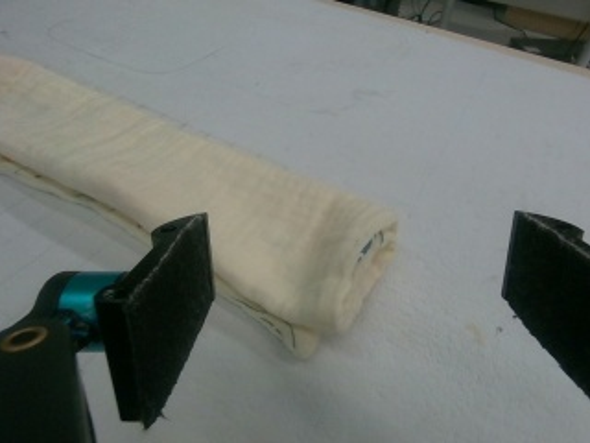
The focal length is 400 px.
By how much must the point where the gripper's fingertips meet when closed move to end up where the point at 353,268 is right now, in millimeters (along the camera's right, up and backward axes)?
(7, -11, -37)

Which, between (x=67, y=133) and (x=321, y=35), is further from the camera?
(x=321, y=35)

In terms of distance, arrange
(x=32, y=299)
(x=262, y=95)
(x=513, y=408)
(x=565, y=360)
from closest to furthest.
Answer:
(x=565, y=360) → (x=513, y=408) → (x=32, y=299) → (x=262, y=95)

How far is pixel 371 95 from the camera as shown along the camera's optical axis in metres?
0.302

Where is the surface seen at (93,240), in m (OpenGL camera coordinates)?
(-0.096, -0.009, -0.196)

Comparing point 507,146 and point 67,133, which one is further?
point 507,146

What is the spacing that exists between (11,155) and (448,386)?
0.232 m

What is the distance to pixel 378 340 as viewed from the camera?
0.164 meters

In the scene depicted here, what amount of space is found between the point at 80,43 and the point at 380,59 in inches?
10.01

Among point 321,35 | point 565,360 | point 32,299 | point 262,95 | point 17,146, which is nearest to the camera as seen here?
point 565,360

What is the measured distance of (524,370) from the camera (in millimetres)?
156

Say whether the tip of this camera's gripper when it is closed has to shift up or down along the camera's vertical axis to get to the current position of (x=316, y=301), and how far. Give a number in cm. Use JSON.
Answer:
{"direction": "down", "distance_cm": 2.3}

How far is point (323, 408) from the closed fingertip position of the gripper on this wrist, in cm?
7.0

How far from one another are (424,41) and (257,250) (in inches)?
12.23

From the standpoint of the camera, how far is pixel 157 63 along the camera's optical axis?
0.323m

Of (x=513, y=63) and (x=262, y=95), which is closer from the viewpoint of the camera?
(x=262, y=95)

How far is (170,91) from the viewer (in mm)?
294

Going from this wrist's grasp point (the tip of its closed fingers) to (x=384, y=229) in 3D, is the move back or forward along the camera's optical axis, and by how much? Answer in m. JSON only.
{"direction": "forward", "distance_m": 0.051}

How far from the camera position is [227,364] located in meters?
0.156

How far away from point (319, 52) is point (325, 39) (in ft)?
0.094

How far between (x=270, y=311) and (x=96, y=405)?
0.224 ft

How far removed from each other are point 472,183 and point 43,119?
25.3 centimetres

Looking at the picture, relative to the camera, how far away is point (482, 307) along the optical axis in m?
0.176

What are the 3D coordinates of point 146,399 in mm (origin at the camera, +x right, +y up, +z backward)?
(-25, -30, -69)

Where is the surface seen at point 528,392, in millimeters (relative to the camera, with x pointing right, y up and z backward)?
(91, -67, -150)

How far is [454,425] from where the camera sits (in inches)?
5.58

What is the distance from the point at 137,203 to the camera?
18.0 centimetres
